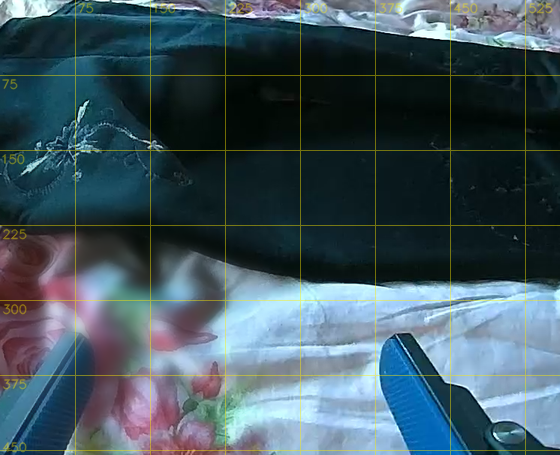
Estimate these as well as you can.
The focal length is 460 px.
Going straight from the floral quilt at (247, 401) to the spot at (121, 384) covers 2.3 inches.
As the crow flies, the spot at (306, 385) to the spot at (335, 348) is 0.8 inches.
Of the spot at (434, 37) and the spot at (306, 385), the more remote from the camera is the spot at (434, 37).
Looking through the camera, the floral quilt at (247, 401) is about 7.5 inches away.
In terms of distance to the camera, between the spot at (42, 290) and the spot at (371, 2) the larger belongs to the spot at (371, 2).
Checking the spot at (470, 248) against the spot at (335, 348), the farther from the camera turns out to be the spot at (470, 248).
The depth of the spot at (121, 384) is 7.6 inches.
